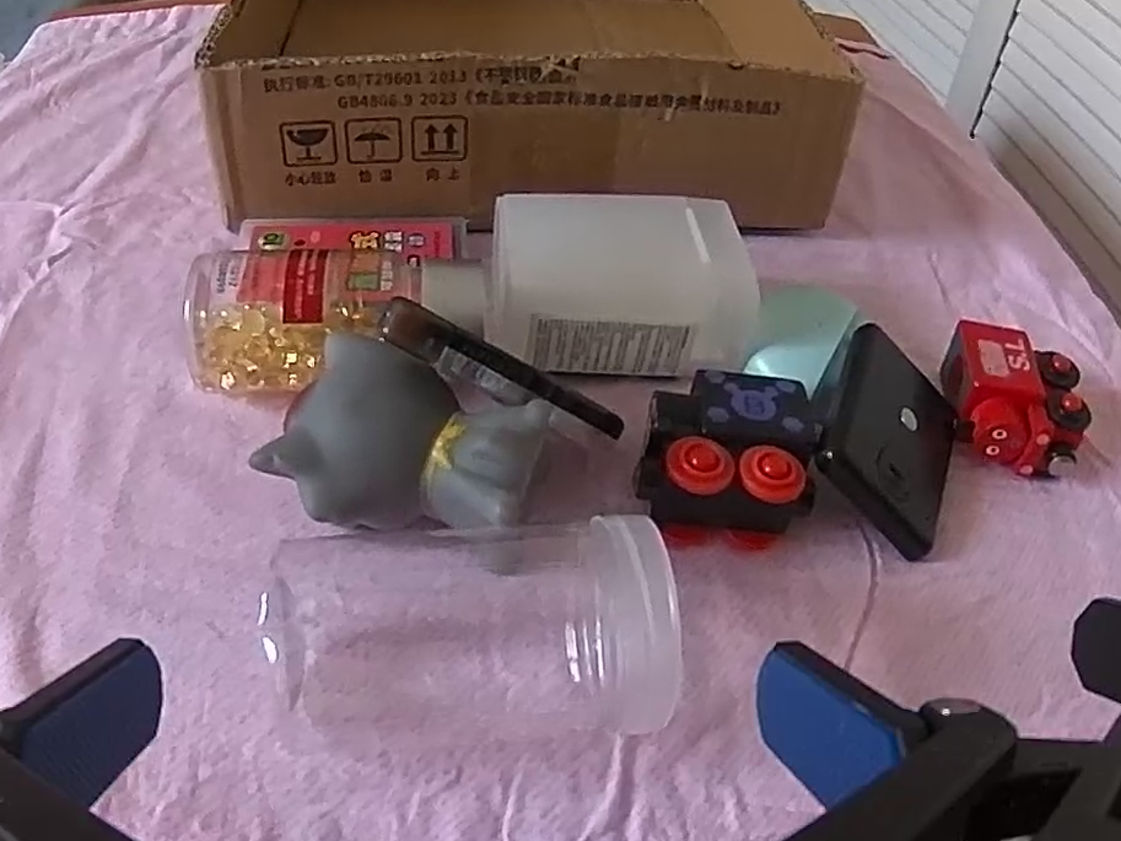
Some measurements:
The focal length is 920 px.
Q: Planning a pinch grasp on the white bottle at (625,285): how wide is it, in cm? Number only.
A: 8.6
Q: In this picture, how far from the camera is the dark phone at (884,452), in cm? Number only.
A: 25.4
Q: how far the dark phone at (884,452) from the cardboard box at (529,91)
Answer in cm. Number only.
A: 17.2
